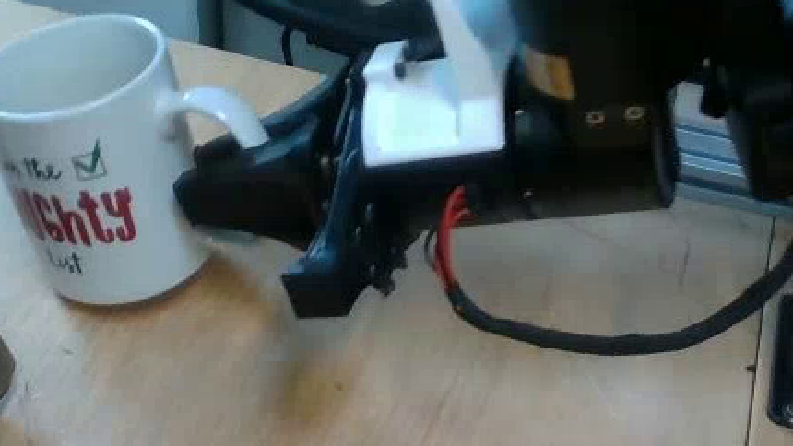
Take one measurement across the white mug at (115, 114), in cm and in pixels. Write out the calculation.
Physical size ≈ 11.8 cm
Edges: (72, 19), (189, 277)
Apparent size = √((189 − 72)² + (277 − 19)²) = 283 px
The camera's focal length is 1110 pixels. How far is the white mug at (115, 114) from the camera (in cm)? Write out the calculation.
Distance = focal length × physical size / apparent size = 1110 × 11.8 / 283 = 46.3 cm
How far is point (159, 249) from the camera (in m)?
0.473
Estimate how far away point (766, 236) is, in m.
0.549
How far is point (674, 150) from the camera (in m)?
0.360
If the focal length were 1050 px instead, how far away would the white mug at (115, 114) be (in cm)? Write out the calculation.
Distance = focal length × physical size / apparent size = 1050 × 11.8 / 283 = 43.8 cm
